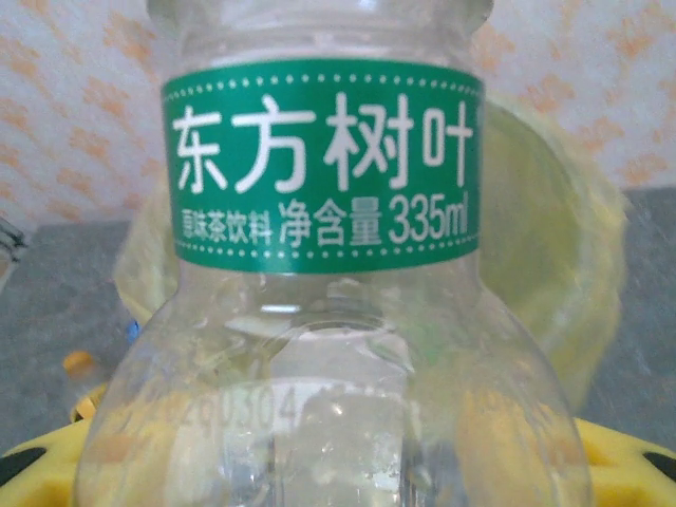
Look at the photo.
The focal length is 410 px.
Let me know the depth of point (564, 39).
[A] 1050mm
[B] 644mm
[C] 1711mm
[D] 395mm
D
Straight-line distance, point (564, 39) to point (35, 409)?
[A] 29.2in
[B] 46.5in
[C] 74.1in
A
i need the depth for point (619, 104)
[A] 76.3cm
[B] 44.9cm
B
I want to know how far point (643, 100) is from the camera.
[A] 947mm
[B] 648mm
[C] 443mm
C
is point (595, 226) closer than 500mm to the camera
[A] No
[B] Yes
B
